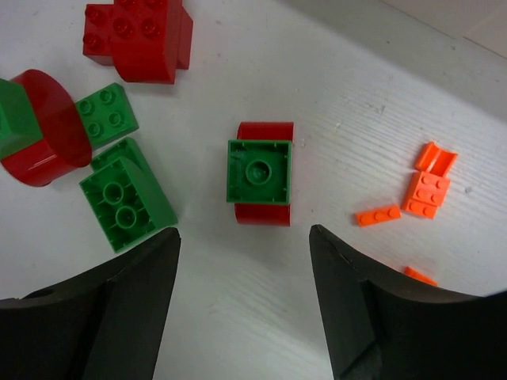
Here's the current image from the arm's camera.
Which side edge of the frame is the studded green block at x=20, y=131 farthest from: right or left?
right

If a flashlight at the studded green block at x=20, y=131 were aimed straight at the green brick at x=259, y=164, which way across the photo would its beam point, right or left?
right

